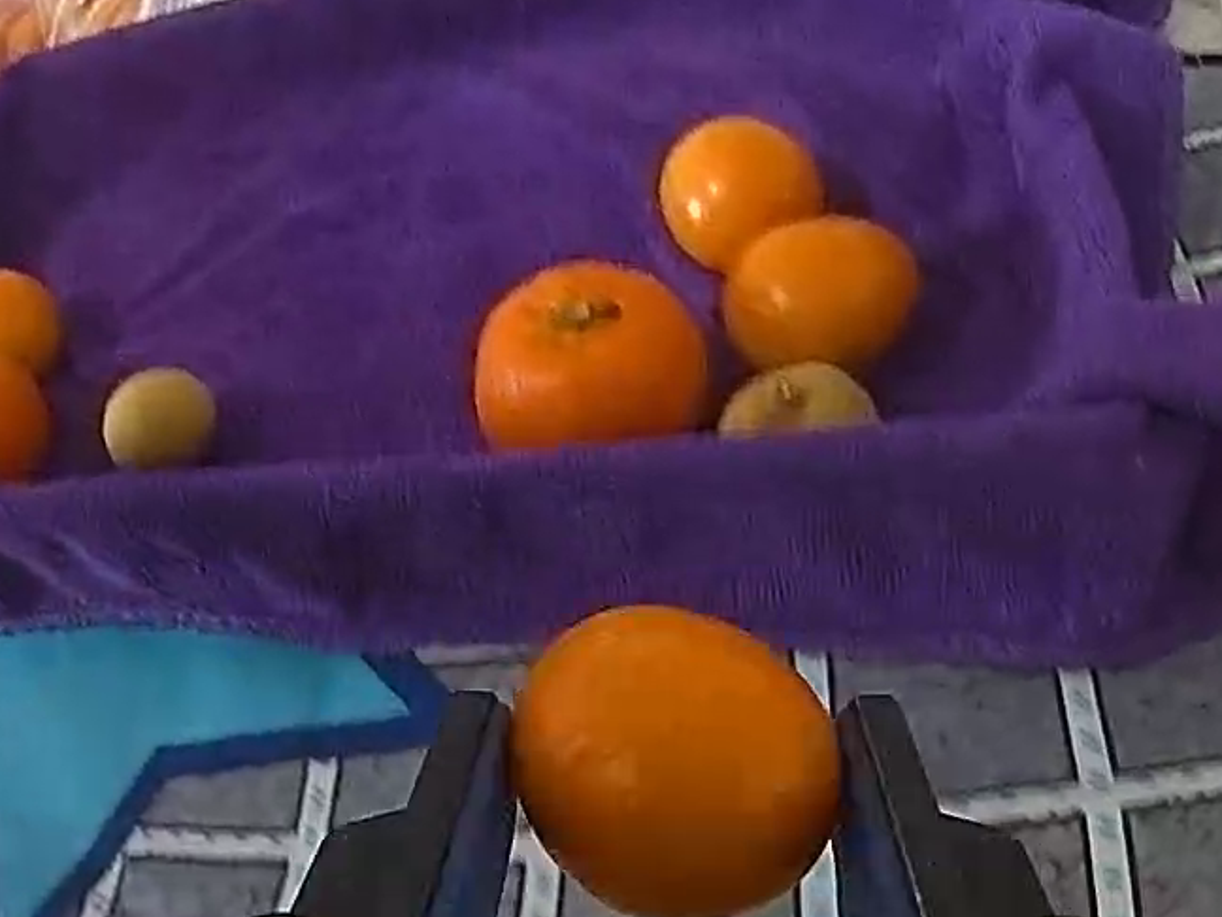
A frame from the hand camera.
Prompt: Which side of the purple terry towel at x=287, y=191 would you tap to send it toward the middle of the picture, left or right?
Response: left

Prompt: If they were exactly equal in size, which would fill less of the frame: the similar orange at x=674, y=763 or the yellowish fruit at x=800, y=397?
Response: the yellowish fruit

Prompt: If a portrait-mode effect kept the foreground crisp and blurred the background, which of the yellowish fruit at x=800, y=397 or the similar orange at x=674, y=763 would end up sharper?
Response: the similar orange

